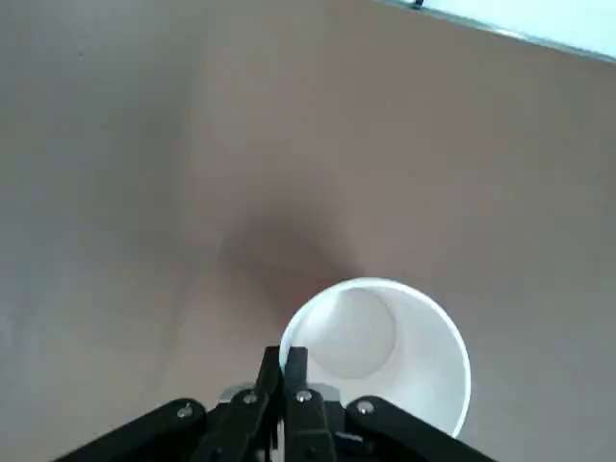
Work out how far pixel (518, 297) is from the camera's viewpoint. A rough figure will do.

9 inches

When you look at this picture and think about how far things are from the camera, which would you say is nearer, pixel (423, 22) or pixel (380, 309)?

Pixel (380, 309)

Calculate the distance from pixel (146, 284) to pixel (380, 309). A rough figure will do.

5 inches

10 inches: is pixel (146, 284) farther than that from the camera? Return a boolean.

False

